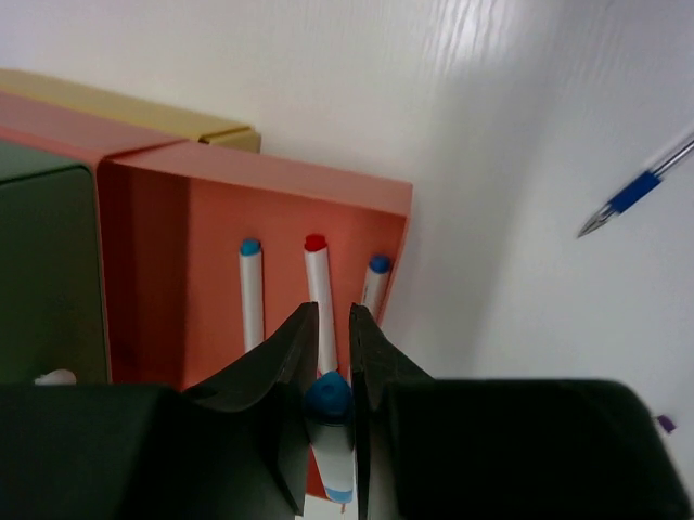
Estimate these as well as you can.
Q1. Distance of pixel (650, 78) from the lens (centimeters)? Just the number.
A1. 23.4

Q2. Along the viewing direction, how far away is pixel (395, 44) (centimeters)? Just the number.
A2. 26.0

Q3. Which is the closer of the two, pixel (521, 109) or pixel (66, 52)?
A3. pixel (521, 109)

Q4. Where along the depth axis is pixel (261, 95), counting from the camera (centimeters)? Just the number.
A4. 29.4

